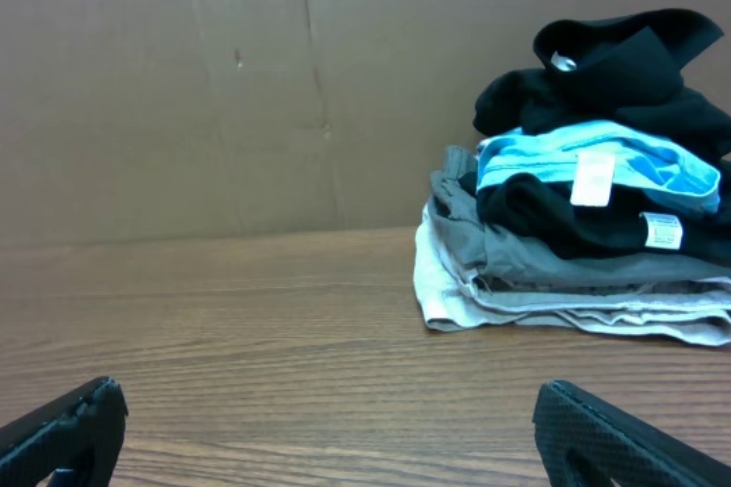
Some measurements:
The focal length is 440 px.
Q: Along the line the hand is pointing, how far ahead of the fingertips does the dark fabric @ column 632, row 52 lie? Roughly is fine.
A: Estimated 34 cm.
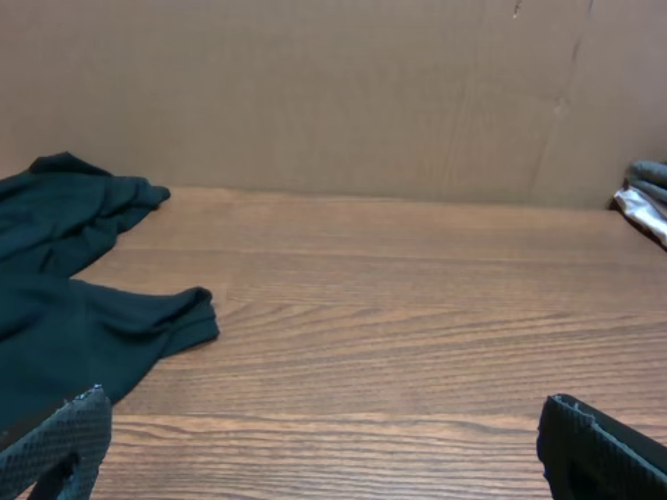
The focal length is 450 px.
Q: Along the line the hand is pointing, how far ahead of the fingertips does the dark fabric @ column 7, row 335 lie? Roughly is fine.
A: Estimated 19 cm.
